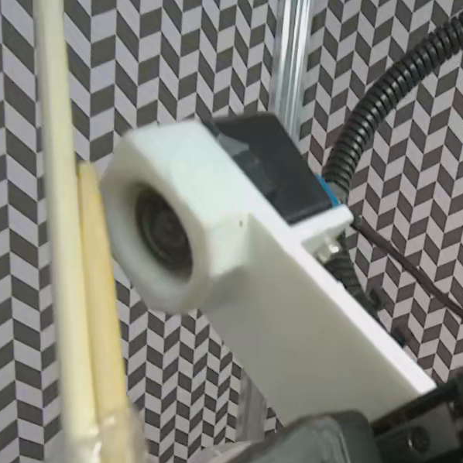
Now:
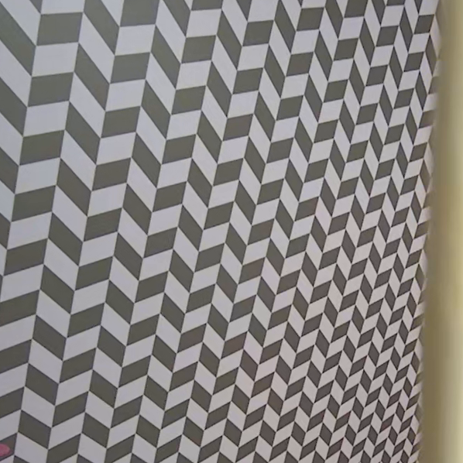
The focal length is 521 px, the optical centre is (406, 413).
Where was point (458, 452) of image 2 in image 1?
moved
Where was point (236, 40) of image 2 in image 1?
out of view
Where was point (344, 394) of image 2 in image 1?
hidden
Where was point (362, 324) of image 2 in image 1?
hidden
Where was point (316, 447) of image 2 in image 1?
hidden
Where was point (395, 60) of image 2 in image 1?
out of view
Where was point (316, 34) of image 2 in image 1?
out of view
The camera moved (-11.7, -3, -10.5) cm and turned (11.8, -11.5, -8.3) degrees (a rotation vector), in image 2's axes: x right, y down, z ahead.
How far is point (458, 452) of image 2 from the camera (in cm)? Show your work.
Same point in image 1: it moved, so can't triangulate
Estimated depth ≈ 5.7 cm
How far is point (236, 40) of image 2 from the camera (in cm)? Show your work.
Same point in image 1: out of view, so can't triangulate
Estimated depth ≈ 46.7 cm
